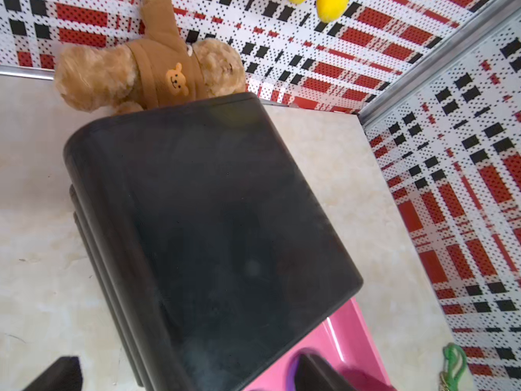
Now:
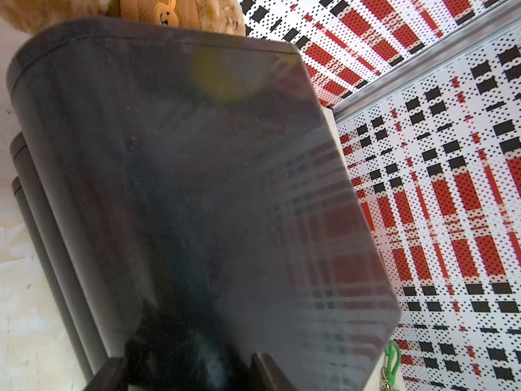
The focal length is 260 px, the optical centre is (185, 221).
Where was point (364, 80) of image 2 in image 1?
[385, 82]
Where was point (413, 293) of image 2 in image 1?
[479, 292]
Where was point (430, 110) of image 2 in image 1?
[463, 97]
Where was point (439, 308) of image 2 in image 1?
[512, 307]
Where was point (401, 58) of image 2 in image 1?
[419, 54]
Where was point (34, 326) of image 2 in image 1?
[94, 304]
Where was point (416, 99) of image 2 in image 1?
[446, 89]
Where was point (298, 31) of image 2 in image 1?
[301, 56]
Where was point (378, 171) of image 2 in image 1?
[417, 167]
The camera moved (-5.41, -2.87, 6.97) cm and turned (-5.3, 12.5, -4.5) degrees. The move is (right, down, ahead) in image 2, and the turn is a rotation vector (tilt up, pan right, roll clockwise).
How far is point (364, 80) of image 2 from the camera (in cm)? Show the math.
Match in image 1: (385, 82)
Lens distortion: small, but non-square pixels can throw off triangulation
Depth ≈ 57.6 cm
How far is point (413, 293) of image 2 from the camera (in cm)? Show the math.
Match in image 1: (479, 292)
Lens distortion: small
Corrected for the turn = (479, 292) rotated by (5.3, -12.5, 4.5) degrees = (366, 273)
Disparity in x = 366 - 413 = -47 px
Pixels from centre = 366 - 185 = 181 px
Depth = (focal length × move right - pixels from centre × move ahead) / disparity = (260 × (-5.41) - 181 × 6.97) / (-47) = (-1406.6 - 1261.57) / (-47) = -2668.17 / (-47) = 56.8 cm
